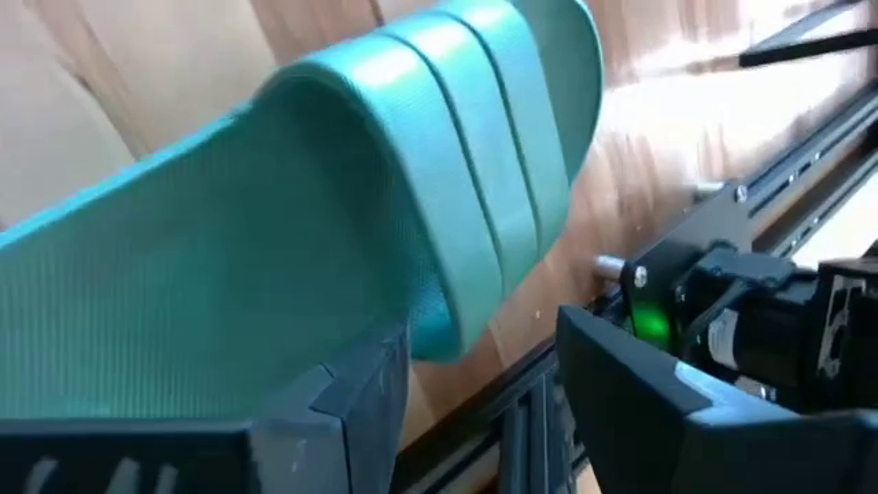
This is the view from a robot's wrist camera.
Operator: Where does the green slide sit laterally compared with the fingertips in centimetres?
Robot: It comes to 1.8 cm left.
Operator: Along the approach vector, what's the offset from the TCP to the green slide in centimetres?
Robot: Estimated 1.4 cm.
